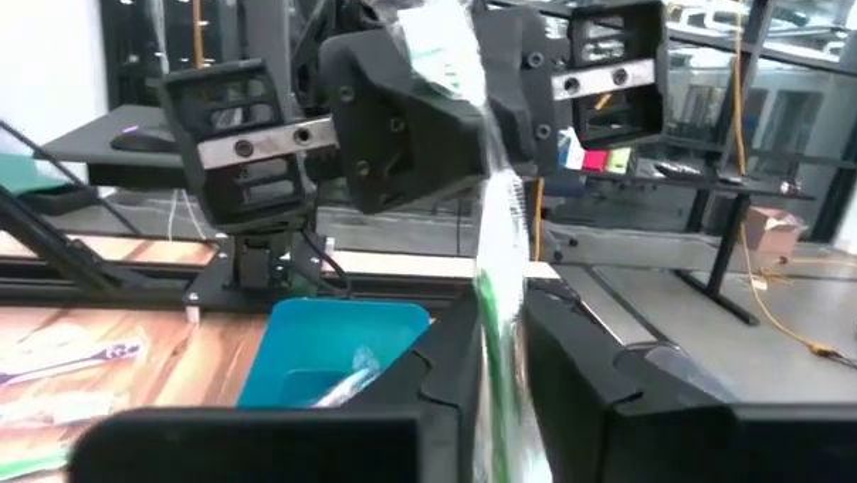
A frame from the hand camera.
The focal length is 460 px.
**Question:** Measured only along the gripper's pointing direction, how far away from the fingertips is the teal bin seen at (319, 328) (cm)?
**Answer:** 24.1 cm.

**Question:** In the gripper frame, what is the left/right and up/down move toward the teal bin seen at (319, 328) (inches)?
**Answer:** Move 5.3 in left and 6.5 in down.

